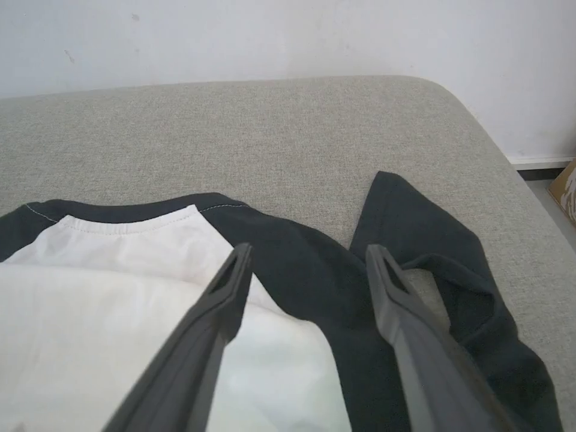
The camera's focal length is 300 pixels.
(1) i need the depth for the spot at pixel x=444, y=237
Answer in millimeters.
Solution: approximately 202 mm
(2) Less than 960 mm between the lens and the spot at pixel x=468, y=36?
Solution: yes
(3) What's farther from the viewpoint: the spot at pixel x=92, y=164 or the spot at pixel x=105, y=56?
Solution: the spot at pixel x=105, y=56
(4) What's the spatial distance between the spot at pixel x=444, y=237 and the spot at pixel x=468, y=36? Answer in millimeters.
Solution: approximately 438 mm
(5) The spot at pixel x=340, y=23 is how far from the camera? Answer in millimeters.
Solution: approximately 441 mm
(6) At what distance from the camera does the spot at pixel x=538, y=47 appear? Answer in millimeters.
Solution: approximately 460 mm
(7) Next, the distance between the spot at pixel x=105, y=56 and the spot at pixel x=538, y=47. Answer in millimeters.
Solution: approximately 716 mm
